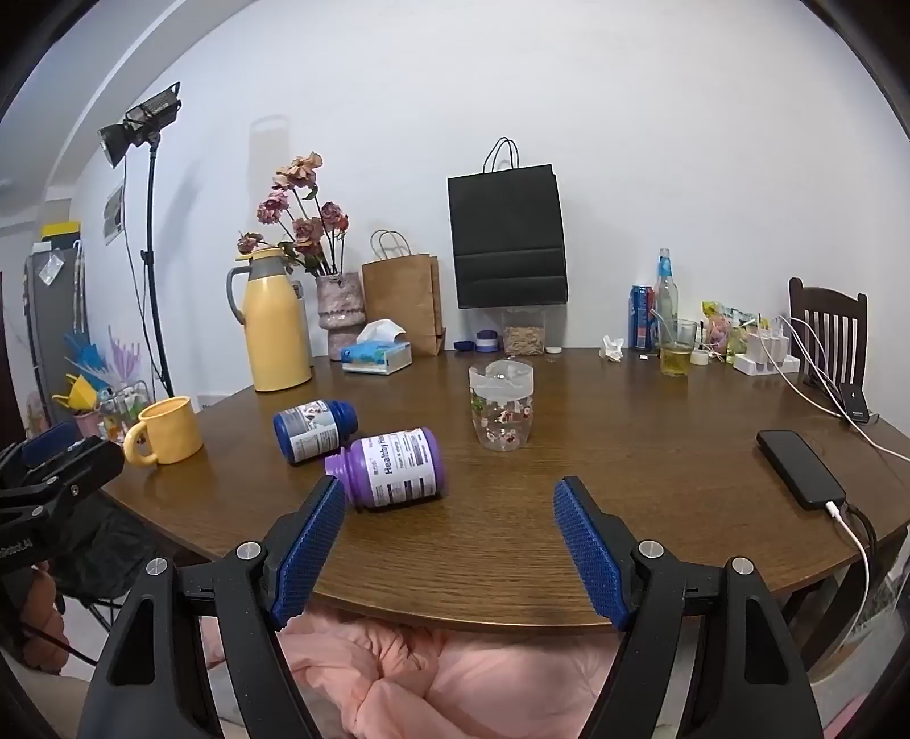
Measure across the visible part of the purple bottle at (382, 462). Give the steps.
True size ≈ 5.9 cm
Endpoints: (377, 436), (391, 503)
Size in pixels = √((391 - 377)² + (503 - 436)²) = 68 px
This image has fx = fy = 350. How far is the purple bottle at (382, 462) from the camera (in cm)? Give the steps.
Distance = focal length × true size / size in pixels = 350 × 5.9 / 68 = 30.4 cm
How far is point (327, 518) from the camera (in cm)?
9.4
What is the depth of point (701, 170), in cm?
62.4
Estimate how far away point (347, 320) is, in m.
0.89
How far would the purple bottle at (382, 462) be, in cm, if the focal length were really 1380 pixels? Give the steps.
Distance = focal length × true size / size in pixels = 1380 × 5.9 / 68 = 119.7 cm
